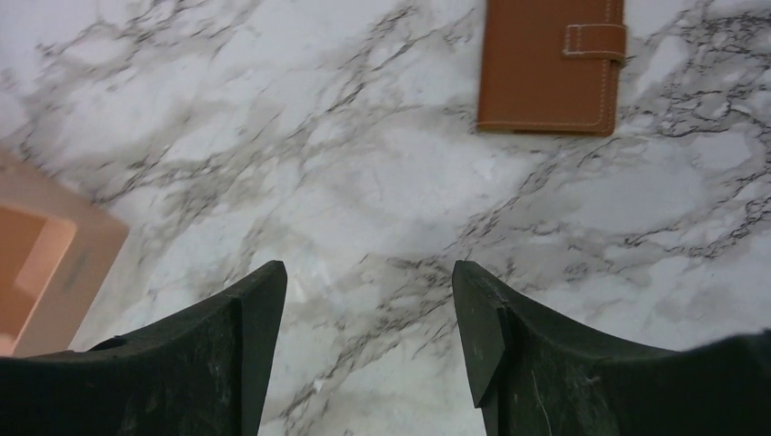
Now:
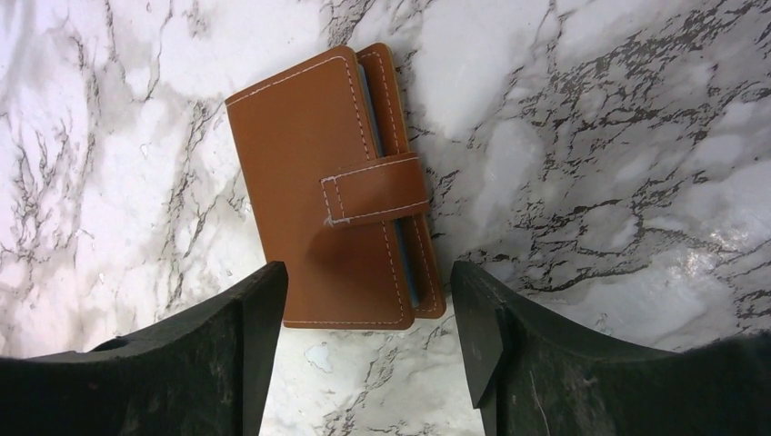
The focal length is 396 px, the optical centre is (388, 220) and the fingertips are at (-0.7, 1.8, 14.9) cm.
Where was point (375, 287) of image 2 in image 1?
[585, 100]
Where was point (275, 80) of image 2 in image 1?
out of view
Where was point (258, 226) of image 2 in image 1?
[484, 53]
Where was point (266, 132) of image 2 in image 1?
out of view
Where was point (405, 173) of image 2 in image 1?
[622, 35]
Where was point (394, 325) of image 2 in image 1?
[589, 128]
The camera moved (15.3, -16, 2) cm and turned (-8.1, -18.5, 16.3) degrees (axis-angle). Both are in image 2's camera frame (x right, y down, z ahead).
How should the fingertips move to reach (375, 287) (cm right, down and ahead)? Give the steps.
Match in image 1: (585, 100)
Lens distortion: small
With the camera's turn undone = (585, 100) rotated by (8.1, 18.5, -16.3) degrees = (735, -96)
Shift in y = -96 − 287 = -383 px
Pixels from centre = -96 − 220 = -316 px
Depth = (focal length × move down − pixels from centre × move ahead) ÷ shift = (396 × (-16) − (-316) × 2) ÷ (-383) = (-6336 − (-632)) ÷ (-383) = -5704 ÷ (-383) = 14.9 cm
Right of the camera = (x − centre x) × depth ÷ focal length = (375 − 388) × 14.9 ÷ 396 = -0.5 cm
Down from the camera = (y − centre y) × depth ÷ focal length = (287 − 220) × 14.9 ÷ 396 = 2.5 cm
Offset = (right, down, depth) − fingertips = (-0.5, 2.5, 14.9) − (-0.7, 1.8, 14.9) = (0.2, 0.7, 0.0) cm
Between the fingers? yes
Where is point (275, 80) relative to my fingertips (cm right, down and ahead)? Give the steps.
Match in image 1: out of view, so can't triangulate
Estimated depth ≈ 15.2 cm
Right of the camera = (x − centre x) × depth ÷ focal length = (275 − 388) × 15.2 ÷ 396 = -4.3 cm
Down from the camera = (y − centre y) × depth ÷ focal length = (80 − 220) × 15.2 ÷ 396 = -5.4 cm
Offset = (right, down, depth) − fingertips = (-4.3, -5.4, 15.2) − (-0.7, 1.8, 14.9) = (-3.6, -7.2, 0.3) cm
Between the fingers? no
